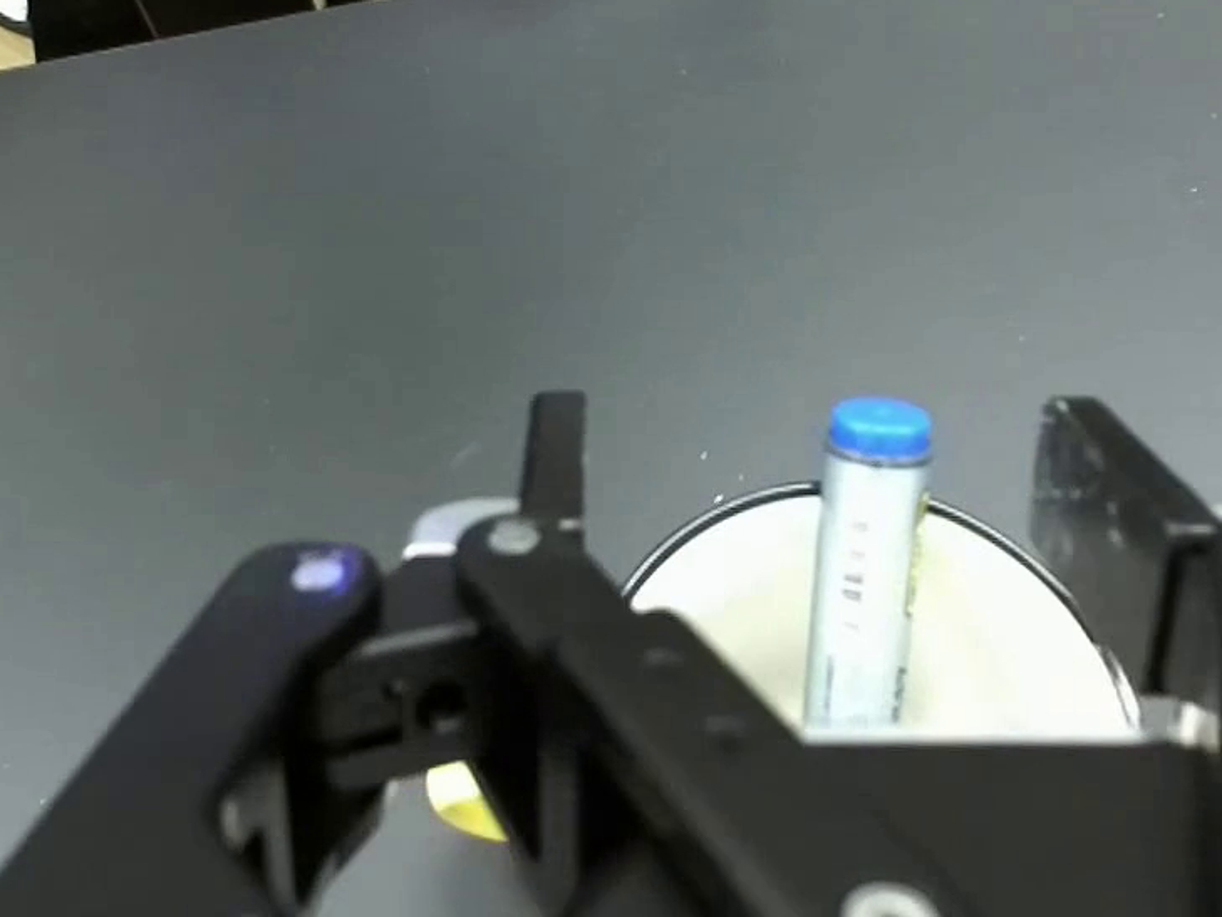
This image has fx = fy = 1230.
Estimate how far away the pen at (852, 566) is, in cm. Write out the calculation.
Physical size ≈ 1.4 cm
Opposite edges: (816, 563), (911, 573)
Size in the image = sqrt((911 - 816)^2 + (573 - 563)^2) = 96 px
Depth = focal length * physical size / size in the image = 1230 * 1.4 / 96 = 17.9 cm
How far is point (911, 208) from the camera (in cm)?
37.0
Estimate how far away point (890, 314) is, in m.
0.351
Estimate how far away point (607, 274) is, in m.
0.365
